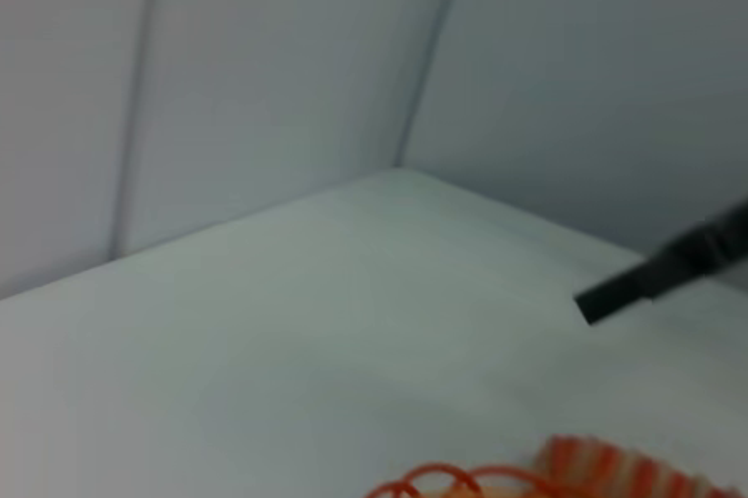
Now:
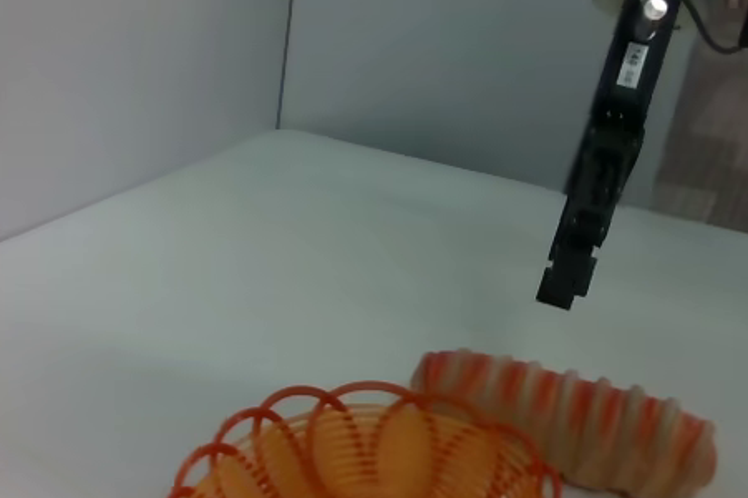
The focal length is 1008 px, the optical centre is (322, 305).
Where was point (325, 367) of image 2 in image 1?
[445, 431]
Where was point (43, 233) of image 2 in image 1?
[173, 253]
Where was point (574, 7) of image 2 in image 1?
[717, 82]
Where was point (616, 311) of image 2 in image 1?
[736, 404]
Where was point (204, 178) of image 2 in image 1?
[325, 211]
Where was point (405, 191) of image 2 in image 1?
[522, 247]
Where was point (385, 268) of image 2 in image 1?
[503, 328]
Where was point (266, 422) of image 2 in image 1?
[404, 496]
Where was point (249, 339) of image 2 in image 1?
[370, 391]
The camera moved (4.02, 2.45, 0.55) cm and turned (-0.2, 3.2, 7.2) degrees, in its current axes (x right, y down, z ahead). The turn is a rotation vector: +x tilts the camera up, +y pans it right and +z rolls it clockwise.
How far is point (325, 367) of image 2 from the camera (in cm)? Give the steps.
In image 1: (445, 431)
Lens distortion: small
Without the rotation = (445, 431) rotated by (0.2, -3.2, -7.2) degrees = (403, 414)
Parallax in x = 403 - 325 = 78 px
Pixels from centre = 403 - 322 = 81 px
Depth = (focal length × move right - pixels from centre × move ahead) / parallax = (1008 × 4.02 - 81 × 0.55) / 78 = (4052.16 - 44.55) / 78 = 4007.61 / 78 = 51.4 cm
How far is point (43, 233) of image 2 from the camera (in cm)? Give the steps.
In image 1: (173, 253)
Lens distortion: small
Without the rotation = (173, 253) rotated by (0.2, -3.2, -7.2) degrees = (109, 272)
Parallax in x = 109 - 43 = 66 px
Pixels from centre = 109 - 322 = -213 px
Depth = (focal length × move right - pixels from centre × move ahead) / parallax = (1008 × 4.02 - (-213) × 0.55) / 66 = (4052.16 - (-117.15)) / 66 = 4169.31 / 66 = 63.2 cm
